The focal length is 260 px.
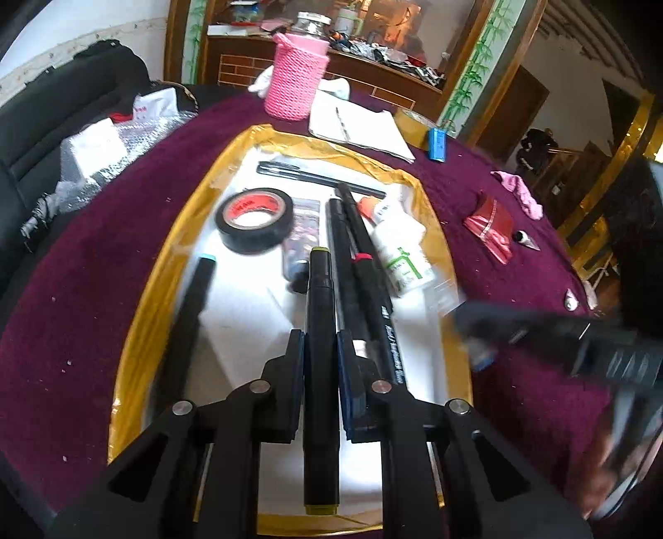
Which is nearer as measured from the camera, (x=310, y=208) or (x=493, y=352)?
(x=493, y=352)

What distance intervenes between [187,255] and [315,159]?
0.527 ft

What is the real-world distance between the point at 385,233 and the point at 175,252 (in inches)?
6.18

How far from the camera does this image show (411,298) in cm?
19.5

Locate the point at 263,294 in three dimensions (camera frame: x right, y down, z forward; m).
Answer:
(-0.037, 0.015, 0.167)

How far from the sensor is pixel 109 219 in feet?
0.544

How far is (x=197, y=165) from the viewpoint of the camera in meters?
0.231

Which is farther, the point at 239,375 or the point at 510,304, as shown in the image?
the point at 510,304

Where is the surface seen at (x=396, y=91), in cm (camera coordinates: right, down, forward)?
(35.3, -82.8, 91.5)

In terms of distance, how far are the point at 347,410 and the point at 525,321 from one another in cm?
9.0

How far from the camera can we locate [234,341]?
0.472 ft

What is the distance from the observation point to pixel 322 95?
0.403 meters

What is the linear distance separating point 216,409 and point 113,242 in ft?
0.564

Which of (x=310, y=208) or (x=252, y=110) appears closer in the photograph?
(x=310, y=208)

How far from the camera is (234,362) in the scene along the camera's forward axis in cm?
13.7

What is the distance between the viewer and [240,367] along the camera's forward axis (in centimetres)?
13.6

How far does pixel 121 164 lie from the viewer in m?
0.568

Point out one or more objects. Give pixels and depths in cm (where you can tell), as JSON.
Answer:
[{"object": "red packet", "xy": [491, 228], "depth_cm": 28.9}, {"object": "black marker", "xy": [319, 331], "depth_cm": 11.6}, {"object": "crumpled pink cloth", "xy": [520, 193], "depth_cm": 48.3}, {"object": "small blue box", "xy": [437, 143], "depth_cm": 39.7}, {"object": "desk", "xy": [83, 265]}, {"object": "tray", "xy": [140, 316], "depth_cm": 9.8}]
